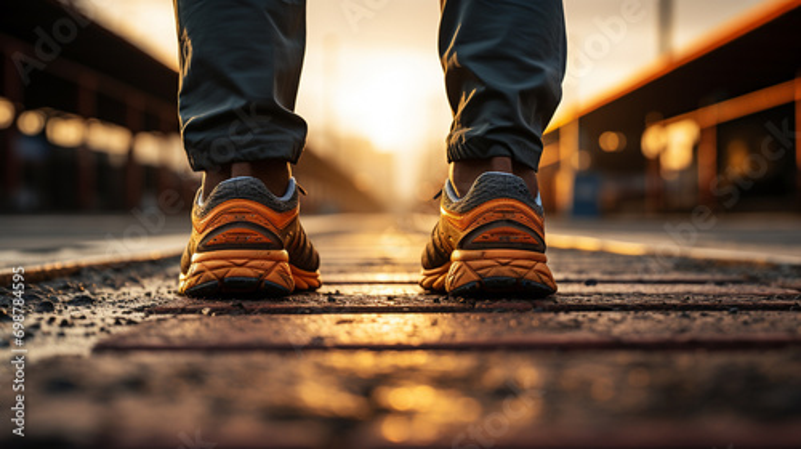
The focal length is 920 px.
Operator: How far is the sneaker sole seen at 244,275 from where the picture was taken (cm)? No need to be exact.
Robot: 73 cm
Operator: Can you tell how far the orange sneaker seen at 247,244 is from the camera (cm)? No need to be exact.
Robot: 74 cm
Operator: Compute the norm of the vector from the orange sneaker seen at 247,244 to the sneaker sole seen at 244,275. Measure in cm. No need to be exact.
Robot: 3 cm
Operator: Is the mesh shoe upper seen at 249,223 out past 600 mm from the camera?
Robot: Yes
